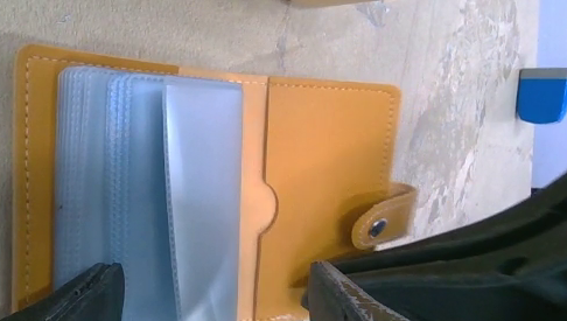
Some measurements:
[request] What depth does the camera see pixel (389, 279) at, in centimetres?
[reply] 18.2 centimetres.
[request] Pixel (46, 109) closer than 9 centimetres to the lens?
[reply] no
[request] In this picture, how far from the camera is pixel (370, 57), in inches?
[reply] Its depth is about 11.2 inches.
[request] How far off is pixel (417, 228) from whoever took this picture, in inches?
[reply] Estimated at 14.1 inches.
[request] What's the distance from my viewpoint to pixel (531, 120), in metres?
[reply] Pixel (531, 120) sits about 0.515 metres away.
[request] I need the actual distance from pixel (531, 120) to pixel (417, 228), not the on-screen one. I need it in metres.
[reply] The distance is about 0.232 metres.
